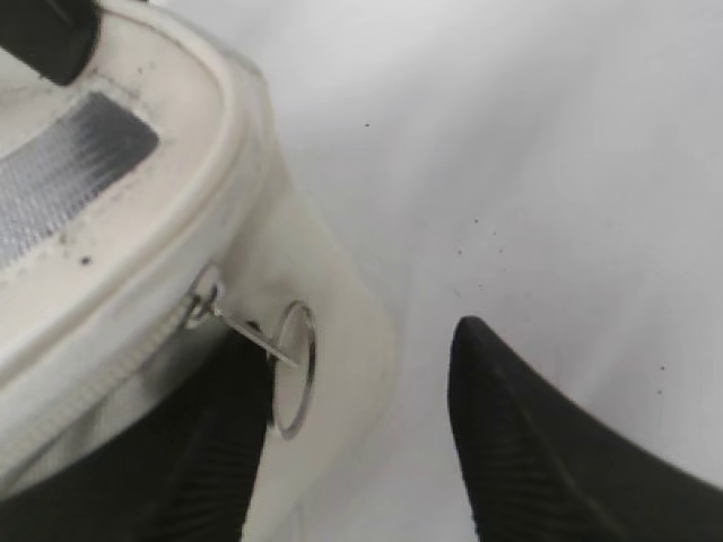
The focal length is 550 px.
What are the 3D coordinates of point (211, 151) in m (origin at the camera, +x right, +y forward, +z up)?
(-0.023, 0.084, 0.015)

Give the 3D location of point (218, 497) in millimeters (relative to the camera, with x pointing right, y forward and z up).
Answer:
(-23, 87, -38)

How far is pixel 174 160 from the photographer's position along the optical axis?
86 mm

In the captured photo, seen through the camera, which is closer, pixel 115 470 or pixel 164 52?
pixel 115 470

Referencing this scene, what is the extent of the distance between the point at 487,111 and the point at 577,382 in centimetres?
12.6

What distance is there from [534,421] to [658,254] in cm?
14.8

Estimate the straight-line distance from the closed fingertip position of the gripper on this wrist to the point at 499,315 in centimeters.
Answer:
10.3

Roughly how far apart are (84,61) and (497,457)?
0.110 m

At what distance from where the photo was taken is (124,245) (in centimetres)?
7.9

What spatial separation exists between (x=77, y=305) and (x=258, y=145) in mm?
36

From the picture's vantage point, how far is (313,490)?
19.9 centimetres

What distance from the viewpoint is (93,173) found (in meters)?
0.093

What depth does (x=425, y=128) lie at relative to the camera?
259 millimetres

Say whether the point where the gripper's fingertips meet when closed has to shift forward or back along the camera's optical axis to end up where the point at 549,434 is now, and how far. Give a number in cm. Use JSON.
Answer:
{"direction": "back", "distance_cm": 4.5}

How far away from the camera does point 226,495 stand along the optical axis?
9.1cm

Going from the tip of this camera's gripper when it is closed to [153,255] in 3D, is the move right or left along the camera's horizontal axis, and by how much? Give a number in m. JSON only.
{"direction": "left", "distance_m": 0.029}

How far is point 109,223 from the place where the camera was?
82 mm

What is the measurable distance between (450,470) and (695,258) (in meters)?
0.114

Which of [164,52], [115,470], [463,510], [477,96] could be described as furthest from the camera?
[477,96]

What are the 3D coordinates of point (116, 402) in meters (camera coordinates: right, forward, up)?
(-0.042, 0.095, -0.026)

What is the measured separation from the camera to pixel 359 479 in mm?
197

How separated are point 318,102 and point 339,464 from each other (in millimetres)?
177

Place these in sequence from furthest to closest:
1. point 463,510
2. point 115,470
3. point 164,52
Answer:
point 463,510
point 164,52
point 115,470

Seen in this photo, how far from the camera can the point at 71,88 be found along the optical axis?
0.117m

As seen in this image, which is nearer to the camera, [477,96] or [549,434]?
[549,434]

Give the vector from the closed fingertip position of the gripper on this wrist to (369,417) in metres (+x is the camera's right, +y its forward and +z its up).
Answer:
(0.003, 0.084, -0.036)
